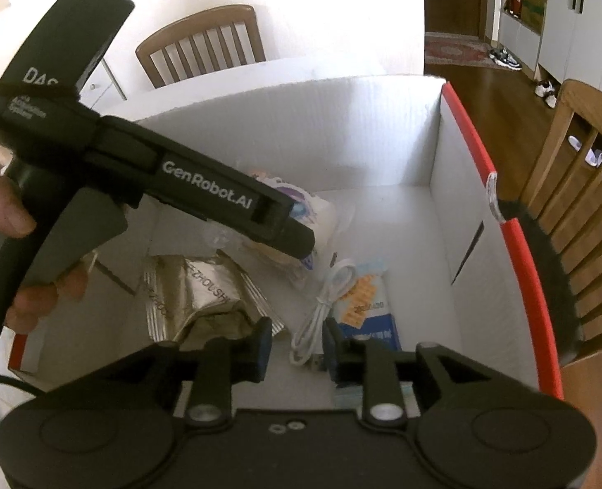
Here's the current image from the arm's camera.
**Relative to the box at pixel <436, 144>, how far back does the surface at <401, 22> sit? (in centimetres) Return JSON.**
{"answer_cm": 65.4}

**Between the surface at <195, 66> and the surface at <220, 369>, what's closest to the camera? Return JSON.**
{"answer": "surface at <220, 369>"}

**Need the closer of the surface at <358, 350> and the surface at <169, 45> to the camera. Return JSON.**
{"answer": "surface at <358, 350>"}

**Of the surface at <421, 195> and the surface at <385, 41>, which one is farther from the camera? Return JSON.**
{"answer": "surface at <385, 41>"}

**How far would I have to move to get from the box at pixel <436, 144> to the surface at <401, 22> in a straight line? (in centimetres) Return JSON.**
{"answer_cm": 102.3}

